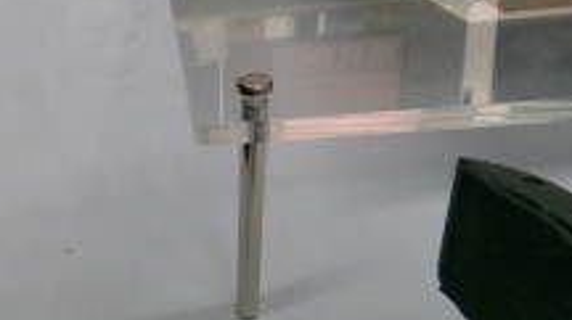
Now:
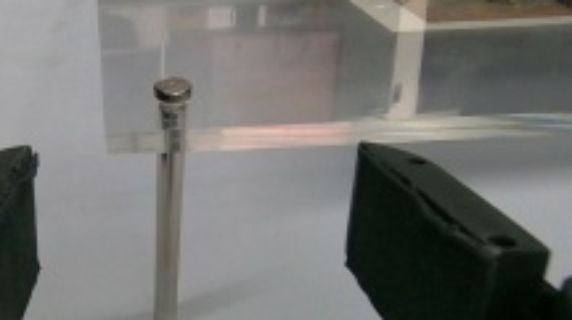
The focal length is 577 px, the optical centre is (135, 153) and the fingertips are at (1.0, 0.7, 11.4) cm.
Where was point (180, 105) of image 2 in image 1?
[262, 99]
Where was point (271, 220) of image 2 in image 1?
[349, 213]
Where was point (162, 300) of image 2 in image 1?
[244, 291]
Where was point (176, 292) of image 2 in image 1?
[258, 283]
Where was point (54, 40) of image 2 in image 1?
[126, 50]
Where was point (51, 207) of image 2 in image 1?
[130, 205]
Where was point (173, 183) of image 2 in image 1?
[255, 174]
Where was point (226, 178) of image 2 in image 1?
[302, 172]
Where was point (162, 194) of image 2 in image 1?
[244, 185]
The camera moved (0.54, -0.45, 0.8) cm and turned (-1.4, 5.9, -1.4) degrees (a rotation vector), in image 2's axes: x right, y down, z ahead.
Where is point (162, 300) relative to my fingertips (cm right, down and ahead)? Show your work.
Match in image 1: (244, 291)
Lens distortion: small
Without the rotation = (244, 291) rotated by (1.4, -5.9, 1.4) degrees = (180, 276)
Parallax in y = 276 - 300 = -24 px
Pixels from centre = 276 - 153 = 123 px
Depth = (focal length * move down - pixels from centre * move ahead) / parallax = (577 * (-0.45) - 123 * 0.8) / (-24) = (-259.65 - 98.4) / (-24) = -358.05 / (-24) = 14.9 cm
Right of the camera = (x - centre x) * depth / focal length = (162 - 135) * 14.9 / 577 = 0.7 cm
Down from the camera = (y - centre y) * depth / focal length = (300 - 153) * 14.9 / 577 = 3.8 cm
From the fingertips = (right, down, depth) - fingertips = (0.7, 3.8, 14.9) - (1.0, 0.7, 11.4) = (-0.3, 3.1, 3.5) cm
Between the fingers? no
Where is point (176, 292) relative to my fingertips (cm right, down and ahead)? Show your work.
Match in image 1: (258, 283)
Lens distortion: small
Without the rotation = (258, 283) rotated by (1.4, -5.9, 1.4) degrees = (194, 268)
Parallax in y = 268 - 292 = -24 px
Pixels from centre = 268 - 153 = 115 px
Depth = (focal length * move down - pixels from centre * move ahead) / parallax = (577 * (-0.45) - 115 * 0.8) / (-24) = (-259.65 - 92) / (-24) = -351.65 / (-24) = 14.7 cm
Right of the camera = (x - centre x) * depth / focal length = (176 - 135) * 14.7 / 577 = 1.0 cm
Down from the camera = (y - centre y) * depth / focal length = (292 - 153) * 14.7 / 577 = 3.5 cm
From the fingertips = (right, down, depth) - fingertips = (1.0, 3.5, 14.7) - (1.0, 0.7, 11.4) = (0.0, 2.8, 3.3) cm
Between the fingers? no
